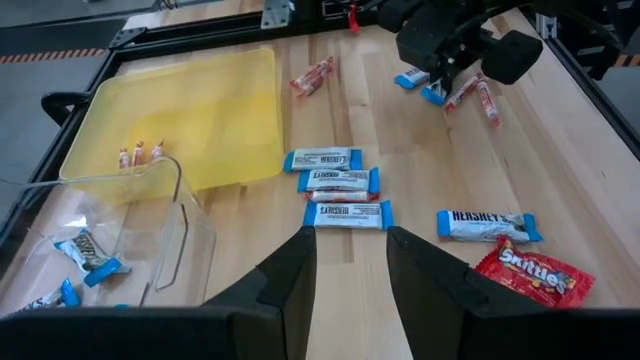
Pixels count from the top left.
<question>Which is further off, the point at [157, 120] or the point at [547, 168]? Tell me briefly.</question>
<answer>The point at [157, 120] is further away.</answer>
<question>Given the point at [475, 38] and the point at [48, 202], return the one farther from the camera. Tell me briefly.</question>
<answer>The point at [48, 202] is more distant.</answer>
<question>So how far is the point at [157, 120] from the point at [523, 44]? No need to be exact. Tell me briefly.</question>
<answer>It comes to 496 mm.</answer>
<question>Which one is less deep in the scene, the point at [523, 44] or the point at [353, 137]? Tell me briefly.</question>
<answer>The point at [523, 44] is closer to the camera.</answer>
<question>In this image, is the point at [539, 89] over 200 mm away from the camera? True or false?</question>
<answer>true</answer>
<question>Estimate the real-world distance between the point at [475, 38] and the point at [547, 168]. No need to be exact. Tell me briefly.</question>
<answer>They're about 165 mm apart.</answer>
